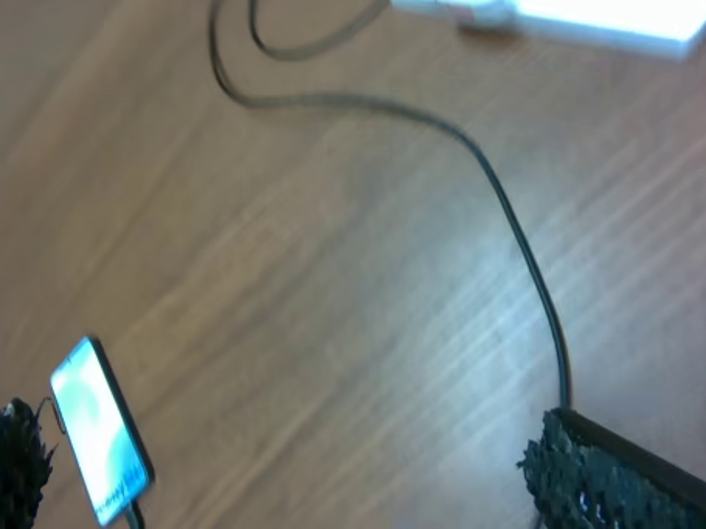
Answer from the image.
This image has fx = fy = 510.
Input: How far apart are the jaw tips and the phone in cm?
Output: 42.3
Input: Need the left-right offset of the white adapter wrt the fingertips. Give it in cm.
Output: 19.2 to the right
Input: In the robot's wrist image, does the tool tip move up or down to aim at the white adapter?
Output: up
